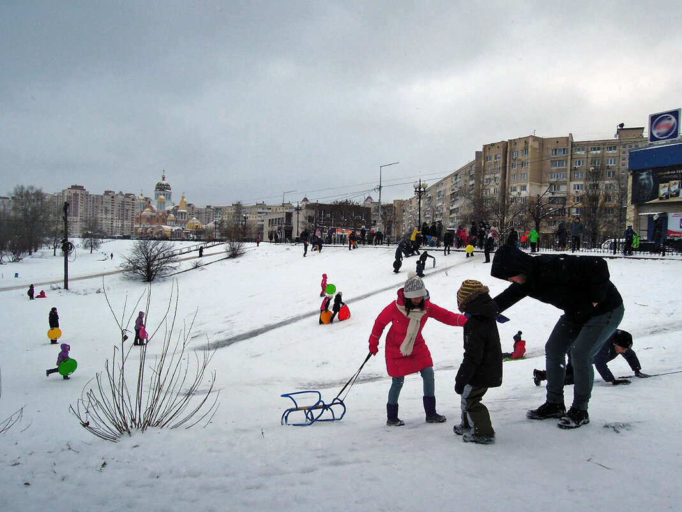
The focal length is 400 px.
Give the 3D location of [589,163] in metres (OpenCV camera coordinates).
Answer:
(38.30, -14.30, 61.38)

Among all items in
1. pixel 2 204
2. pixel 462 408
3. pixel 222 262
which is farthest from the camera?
pixel 2 204

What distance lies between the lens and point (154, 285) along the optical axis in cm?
3180

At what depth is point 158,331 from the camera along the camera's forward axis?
17188mm

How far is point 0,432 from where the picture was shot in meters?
4.36

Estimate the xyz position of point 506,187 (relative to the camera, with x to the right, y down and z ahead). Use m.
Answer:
(27.49, -11.33, 65.94)

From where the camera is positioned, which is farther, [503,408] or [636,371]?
[636,371]

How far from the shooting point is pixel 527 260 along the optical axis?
3.46 meters

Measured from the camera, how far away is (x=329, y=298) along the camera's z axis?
561 inches

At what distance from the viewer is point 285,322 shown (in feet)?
50.9

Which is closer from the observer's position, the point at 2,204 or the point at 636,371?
the point at 636,371

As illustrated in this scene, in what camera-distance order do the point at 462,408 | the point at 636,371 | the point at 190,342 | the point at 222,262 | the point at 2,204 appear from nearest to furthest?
the point at 462,408 < the point at 636,371 < the point at 190,342 < the point at 222,262 < the point at 2,204

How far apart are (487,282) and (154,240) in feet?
114

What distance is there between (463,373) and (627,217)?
156 ft

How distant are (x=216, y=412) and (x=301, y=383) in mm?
3414

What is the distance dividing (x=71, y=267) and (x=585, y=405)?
175 ft

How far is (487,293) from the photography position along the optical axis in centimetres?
352

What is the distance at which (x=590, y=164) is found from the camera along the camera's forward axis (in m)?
61.1

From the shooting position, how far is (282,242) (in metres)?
53.3

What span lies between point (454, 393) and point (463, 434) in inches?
102

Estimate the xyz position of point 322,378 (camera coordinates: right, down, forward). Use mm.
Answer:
(-422, 2841, 9211)

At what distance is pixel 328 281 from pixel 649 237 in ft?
78.5
